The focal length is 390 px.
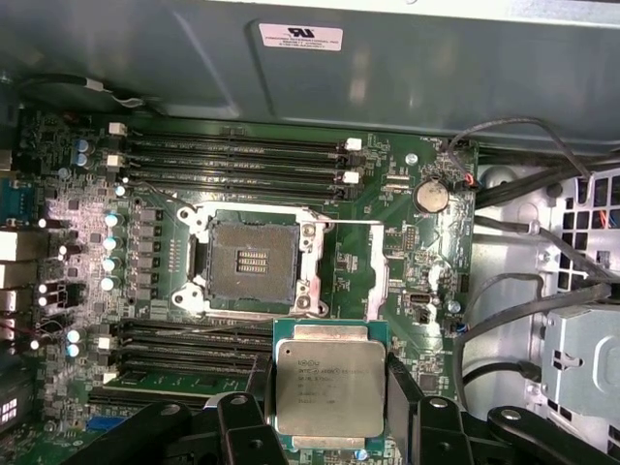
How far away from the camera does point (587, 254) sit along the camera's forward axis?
0.23 metres

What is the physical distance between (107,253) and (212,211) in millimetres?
77

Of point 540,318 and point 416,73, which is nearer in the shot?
point 416,73

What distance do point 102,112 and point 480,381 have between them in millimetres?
318

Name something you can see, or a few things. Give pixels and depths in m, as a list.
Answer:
- cpu [329,390]: 0.147 m
- open socket [254,264]: 0.251 m
- motherboard [407,243]: 0.253 m
- metal drive cage [581,359]: 0.171 m

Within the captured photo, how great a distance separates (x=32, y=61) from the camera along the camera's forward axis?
0.18 meters

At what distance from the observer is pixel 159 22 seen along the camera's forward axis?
0.14m

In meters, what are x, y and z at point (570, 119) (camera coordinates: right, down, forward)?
(0.143, -0.065, 0.207)

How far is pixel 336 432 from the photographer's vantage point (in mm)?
149

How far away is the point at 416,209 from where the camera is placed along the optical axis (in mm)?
252

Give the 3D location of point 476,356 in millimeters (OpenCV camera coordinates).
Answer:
(118, 82, 267)

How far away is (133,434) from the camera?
8.7cm

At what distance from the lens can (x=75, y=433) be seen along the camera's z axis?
0.25 meters

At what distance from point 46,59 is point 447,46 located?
183mm

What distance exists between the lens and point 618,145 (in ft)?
0.79

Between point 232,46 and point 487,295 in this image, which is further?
point 487,295

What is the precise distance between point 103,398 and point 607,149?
0.37m

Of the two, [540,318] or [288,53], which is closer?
[288,53]
